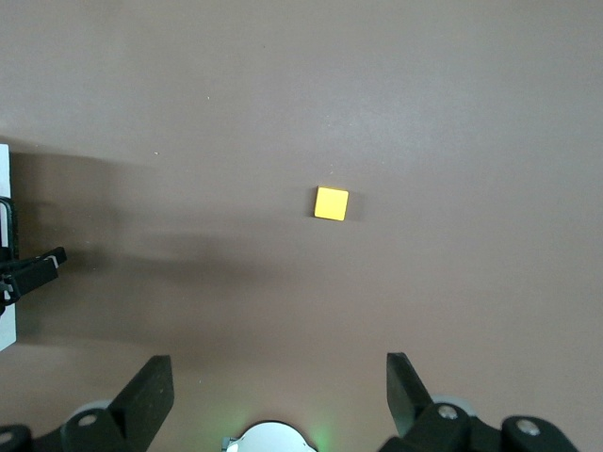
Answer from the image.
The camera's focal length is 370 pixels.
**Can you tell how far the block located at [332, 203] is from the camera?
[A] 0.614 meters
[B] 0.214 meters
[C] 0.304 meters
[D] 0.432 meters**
A

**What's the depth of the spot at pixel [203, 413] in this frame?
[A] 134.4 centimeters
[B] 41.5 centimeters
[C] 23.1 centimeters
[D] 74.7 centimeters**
D

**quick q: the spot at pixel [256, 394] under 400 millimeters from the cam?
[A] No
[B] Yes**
A

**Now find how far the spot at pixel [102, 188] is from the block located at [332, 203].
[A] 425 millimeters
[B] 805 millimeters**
A

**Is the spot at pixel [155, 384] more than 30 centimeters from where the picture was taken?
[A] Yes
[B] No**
B

